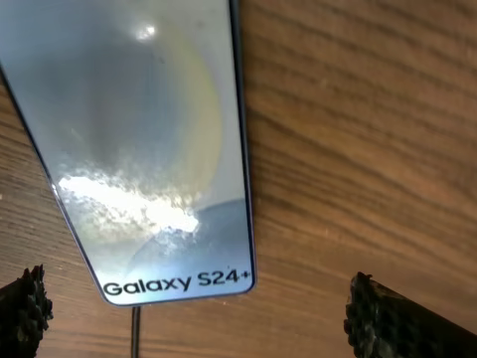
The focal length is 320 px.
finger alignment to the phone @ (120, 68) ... left: 2.3 cm / up: 5.9 cm
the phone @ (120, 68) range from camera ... 9.8 cm
